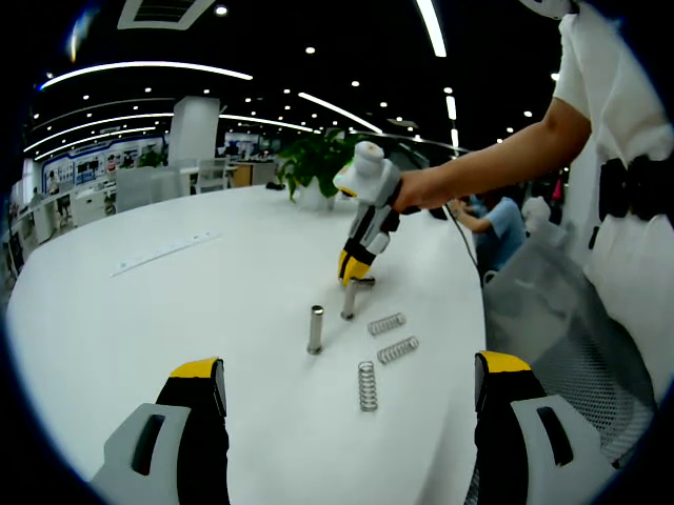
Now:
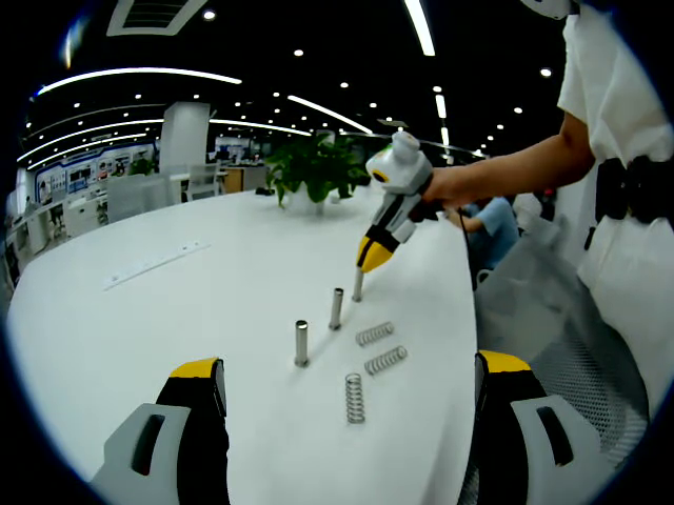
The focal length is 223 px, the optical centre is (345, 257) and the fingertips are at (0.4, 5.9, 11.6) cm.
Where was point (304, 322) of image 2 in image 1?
[320, 307]
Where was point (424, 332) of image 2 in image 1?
[434, 325]
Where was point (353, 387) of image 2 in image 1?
[365, 375]
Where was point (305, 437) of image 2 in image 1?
[317, 424]
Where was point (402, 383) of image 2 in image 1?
[412, 373]
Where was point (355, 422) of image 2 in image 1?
[368, 410]
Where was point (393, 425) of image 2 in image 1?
[404, 414]
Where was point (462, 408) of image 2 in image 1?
[465, 401]
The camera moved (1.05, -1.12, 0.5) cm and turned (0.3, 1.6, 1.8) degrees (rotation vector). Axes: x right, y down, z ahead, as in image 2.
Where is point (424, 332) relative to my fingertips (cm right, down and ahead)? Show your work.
In image 1: (434, 325)
Lens distortion: small
With the camera's turn undone = (434, 325) rotated by (-0.3, -1.6, -1.8) degrees = (429, 323)
Parallax in y = 323 - 332 = -9 px, too small to triangulate
Estimated depth ~ 28.8 cm
Right of the camera ~ 11.2 cm
Down from the camera ~ 10.7 cm
From the fingertips = (right, down, depth) - fingertips = (11.2, 10.7, 28.8) - (0.4, 5.9, 11.6) = (10.8, 4.8, 17.2) cm
Between the fingers? no
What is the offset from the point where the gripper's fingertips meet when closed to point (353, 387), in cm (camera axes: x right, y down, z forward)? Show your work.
In image 1: (365, 375)
Lens distortion: too large to triangulate
Estimated depth ~ 20.0 cm
Right of the camera ~ 0.8 cm
Down from the camera ~ 13.4 cm
From the fingertips = (right, down, depth) - fingertips = (0.8, 13.4, 20.0) - (0.4, 5.9, 11.6) = (0.4, 7.5, 8.4) cm
Between the fingers? no
